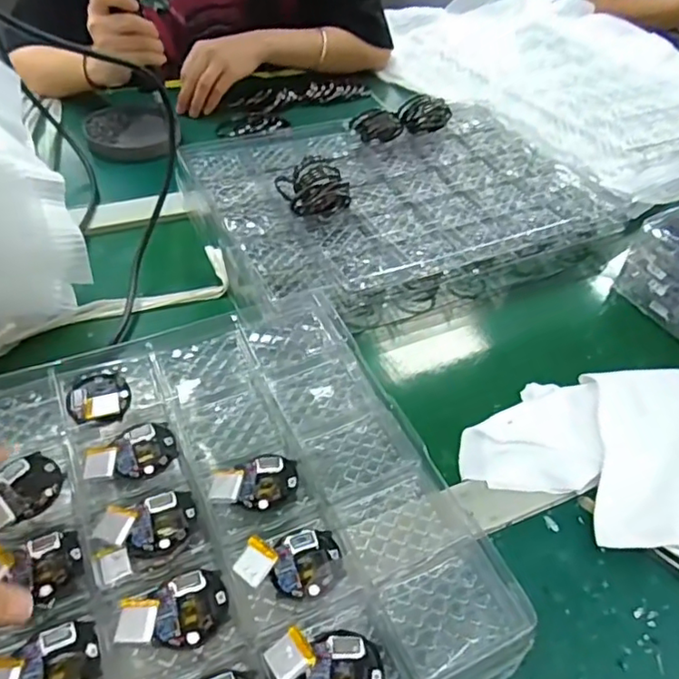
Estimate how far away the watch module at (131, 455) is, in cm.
40.0
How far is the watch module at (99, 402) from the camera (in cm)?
42.6
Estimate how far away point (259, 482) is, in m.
0.387
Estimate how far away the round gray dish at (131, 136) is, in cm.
76.4
